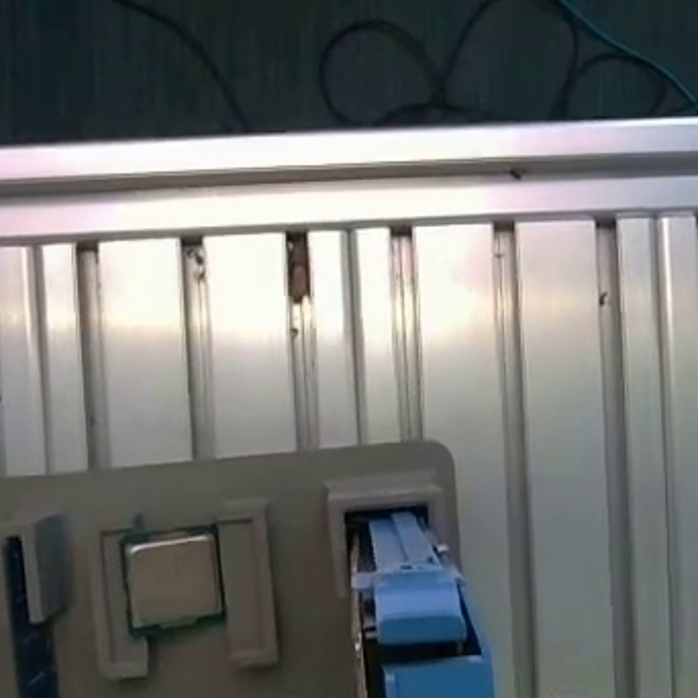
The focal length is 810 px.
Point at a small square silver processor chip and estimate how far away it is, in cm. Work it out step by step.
Location: (172, 578)
Endpoints: (167, 535), (177, 626)
Span in the image = √((177 − 167)² + (626 − 535)²) = 92 px
Physical span ≈ 3.3 cm
Depth = focal length × physical span / span in the image = 810 × 3.3 / 92 = 29.1 cm
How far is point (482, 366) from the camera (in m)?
0.312
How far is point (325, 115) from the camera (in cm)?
113.7
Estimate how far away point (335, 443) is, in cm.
30.9
